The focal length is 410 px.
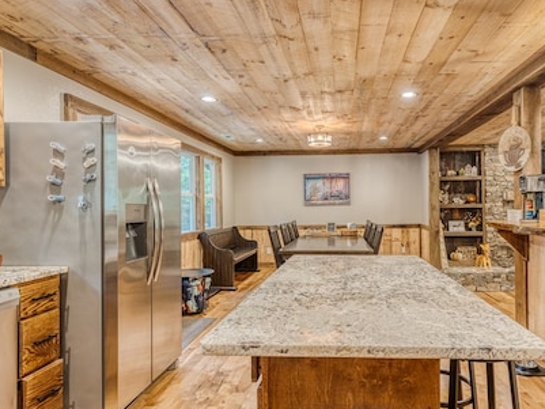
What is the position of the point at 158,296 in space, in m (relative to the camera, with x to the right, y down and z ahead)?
(-0.77, 0.64, 2.99)

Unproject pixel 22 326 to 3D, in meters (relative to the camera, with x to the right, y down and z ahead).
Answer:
(-1.24, 0.62, 2.28)

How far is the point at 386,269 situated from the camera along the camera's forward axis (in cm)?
212

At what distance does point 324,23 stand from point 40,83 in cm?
213

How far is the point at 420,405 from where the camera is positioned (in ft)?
3.64

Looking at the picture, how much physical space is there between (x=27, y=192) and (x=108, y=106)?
5.63ft

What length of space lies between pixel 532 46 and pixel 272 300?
8.60ft

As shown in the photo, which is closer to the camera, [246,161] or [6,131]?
[6,131]

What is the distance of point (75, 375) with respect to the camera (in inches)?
100

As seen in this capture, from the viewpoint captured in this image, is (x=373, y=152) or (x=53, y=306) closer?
(x=53, y=306)

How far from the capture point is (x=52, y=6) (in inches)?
98.2

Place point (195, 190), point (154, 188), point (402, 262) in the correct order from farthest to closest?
point (195, 190) → point (154, 188) → point (402, 262)

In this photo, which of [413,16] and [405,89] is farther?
[405,89]

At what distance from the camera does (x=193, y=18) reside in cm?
253

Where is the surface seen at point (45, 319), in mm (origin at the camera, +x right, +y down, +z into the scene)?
(-1214, 631, 2434)

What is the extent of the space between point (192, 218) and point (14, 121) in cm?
401

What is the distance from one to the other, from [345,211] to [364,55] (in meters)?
5.61

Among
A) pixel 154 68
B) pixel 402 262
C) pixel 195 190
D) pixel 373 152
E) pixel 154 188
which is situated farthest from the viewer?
pixel 373 152

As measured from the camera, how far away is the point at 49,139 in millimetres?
2585

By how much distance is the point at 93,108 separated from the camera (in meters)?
3.87

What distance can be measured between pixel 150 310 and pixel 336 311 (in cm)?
189

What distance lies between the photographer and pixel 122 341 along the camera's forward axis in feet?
8.43

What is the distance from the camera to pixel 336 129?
6.05 m
